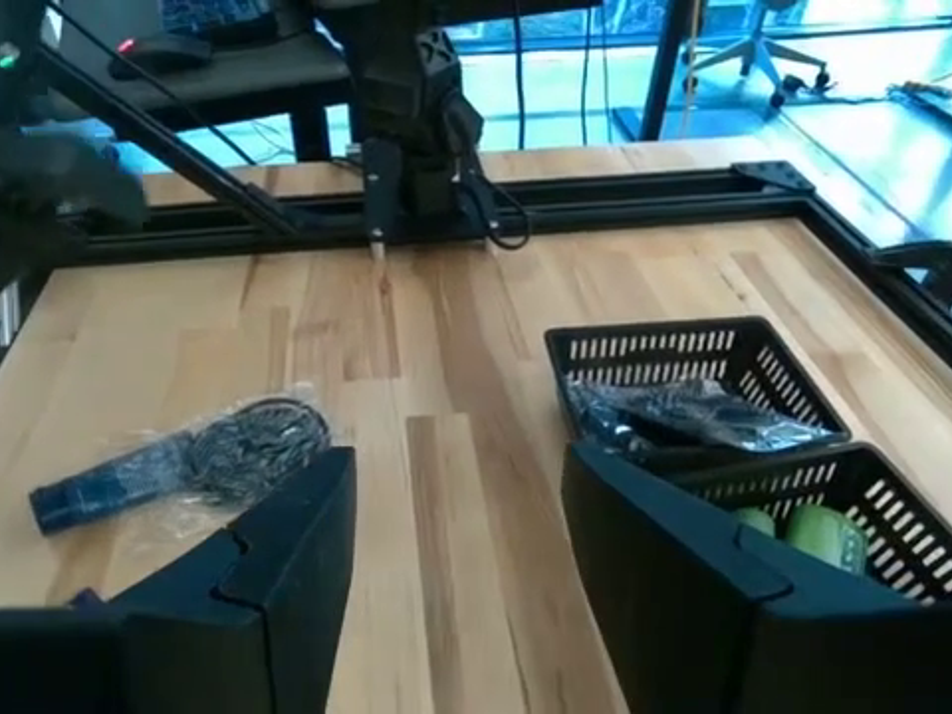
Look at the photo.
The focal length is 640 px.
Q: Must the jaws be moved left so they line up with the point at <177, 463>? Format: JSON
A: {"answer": true}
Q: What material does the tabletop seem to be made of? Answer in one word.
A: wood
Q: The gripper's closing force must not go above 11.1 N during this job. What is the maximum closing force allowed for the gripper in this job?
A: 11.1 N
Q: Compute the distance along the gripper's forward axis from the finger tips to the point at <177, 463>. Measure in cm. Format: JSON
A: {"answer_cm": 26.9}
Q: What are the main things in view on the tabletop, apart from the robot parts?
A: two black baskets, plastic-wrapped items, green objects
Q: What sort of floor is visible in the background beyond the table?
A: a shiny, smooth floor
